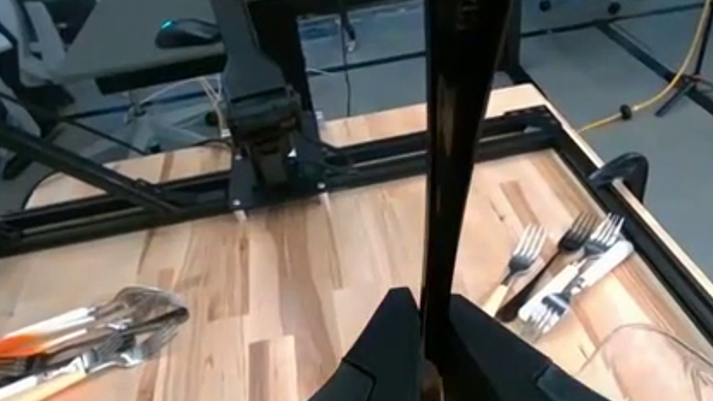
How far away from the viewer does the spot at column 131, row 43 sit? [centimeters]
107.8 cm
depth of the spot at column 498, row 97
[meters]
0.849 m
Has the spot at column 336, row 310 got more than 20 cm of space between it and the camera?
yes
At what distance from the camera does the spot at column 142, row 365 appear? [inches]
21.4 in
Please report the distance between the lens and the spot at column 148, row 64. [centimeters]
101.2 cm
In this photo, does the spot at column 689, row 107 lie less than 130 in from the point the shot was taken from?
yes
